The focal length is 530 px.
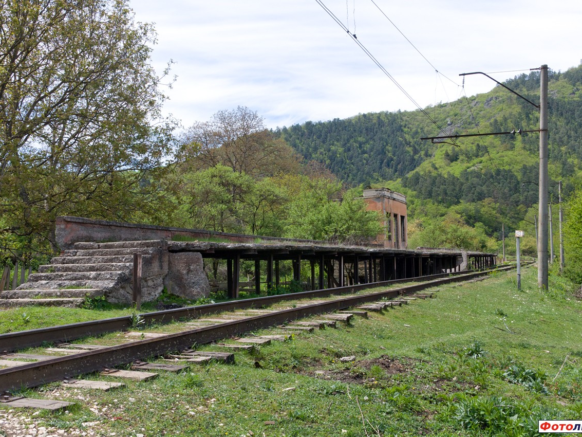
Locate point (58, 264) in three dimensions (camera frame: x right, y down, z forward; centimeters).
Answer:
(-501, 99, 1143)

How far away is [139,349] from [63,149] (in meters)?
13.2

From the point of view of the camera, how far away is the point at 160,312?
344 inches

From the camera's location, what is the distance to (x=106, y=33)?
62.1ft

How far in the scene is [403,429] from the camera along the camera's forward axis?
15.4 feet

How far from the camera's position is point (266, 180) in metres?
34.9

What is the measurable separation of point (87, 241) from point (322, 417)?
374 inches

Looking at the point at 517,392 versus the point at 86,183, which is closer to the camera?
the point at 517,392

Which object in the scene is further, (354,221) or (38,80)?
(354,221)

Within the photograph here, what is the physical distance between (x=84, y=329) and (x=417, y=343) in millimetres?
6264

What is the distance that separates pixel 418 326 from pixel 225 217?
20.8 m

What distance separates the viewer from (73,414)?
13.7 feet

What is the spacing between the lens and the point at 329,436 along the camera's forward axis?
4333mm

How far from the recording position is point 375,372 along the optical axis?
21.2 feet

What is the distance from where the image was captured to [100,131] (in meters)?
17.9

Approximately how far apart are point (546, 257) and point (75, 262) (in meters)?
19.6

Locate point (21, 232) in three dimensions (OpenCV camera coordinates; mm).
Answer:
(-8503, 446, 16768)

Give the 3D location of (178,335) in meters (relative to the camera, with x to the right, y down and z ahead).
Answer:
(-1.50, 1.55, 7.07)

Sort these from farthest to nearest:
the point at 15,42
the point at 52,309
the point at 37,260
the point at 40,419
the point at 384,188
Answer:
the point at 384,188
the point at 37,260
the point at 15,42
the point at 52,309
the point at 40,419

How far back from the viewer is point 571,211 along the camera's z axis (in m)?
39.4

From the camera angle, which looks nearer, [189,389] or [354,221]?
[189,389]

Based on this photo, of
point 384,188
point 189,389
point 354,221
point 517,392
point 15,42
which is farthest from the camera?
point 384,188

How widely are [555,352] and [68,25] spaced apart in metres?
16.9
